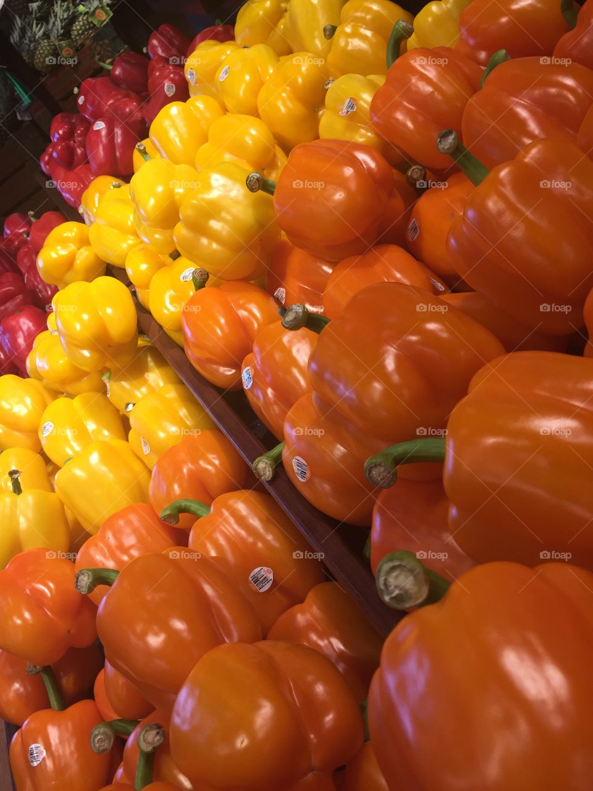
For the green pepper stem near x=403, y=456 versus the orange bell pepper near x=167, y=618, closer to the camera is the green pepper stem.
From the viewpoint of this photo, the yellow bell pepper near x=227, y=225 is 65.1 centimetres away.
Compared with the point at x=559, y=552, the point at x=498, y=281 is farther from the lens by 8.5 centimetres.
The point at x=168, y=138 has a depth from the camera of 80.5 centimetres.
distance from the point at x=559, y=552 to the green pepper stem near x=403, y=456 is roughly 7.6 centimetres
